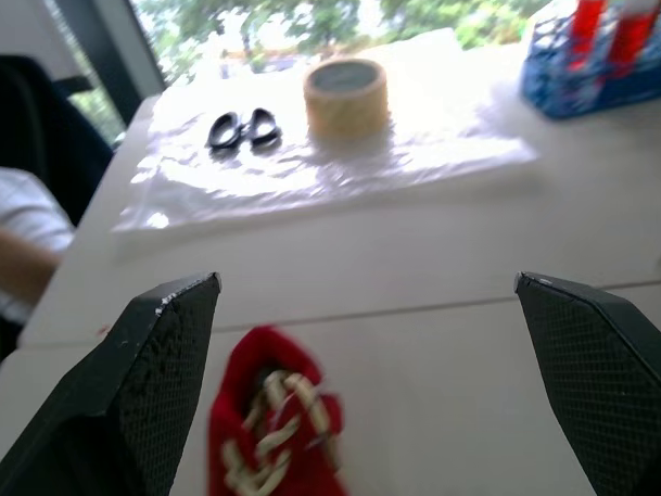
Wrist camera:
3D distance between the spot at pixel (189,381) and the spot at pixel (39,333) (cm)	35.3
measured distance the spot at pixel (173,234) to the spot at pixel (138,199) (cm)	9.1
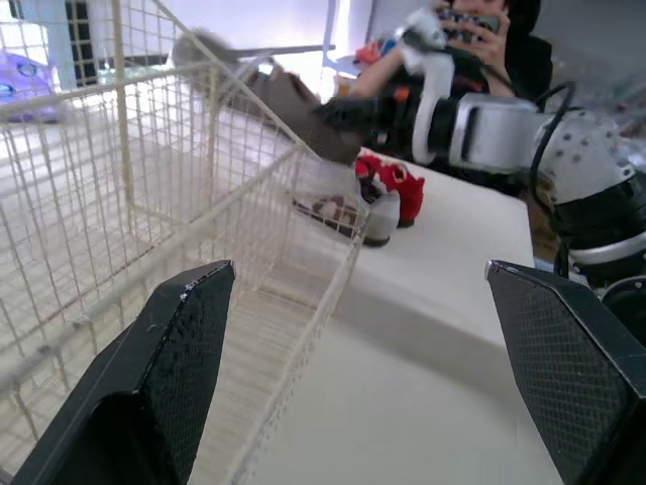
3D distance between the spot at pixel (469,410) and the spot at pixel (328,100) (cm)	28.7
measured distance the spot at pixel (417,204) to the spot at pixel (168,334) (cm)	48.2
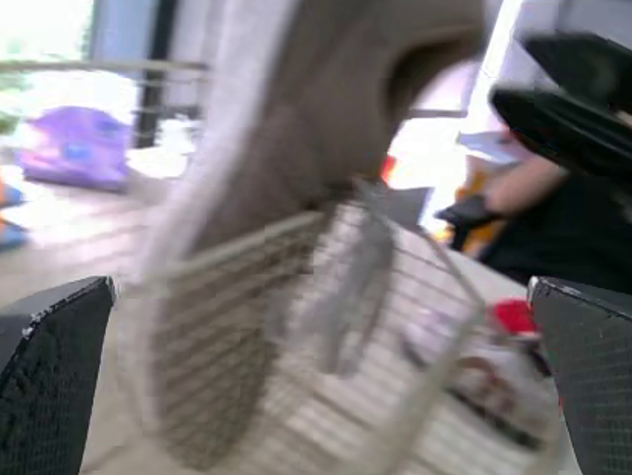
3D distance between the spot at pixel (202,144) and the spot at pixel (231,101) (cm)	2.7
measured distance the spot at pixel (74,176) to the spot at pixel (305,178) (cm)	50.4
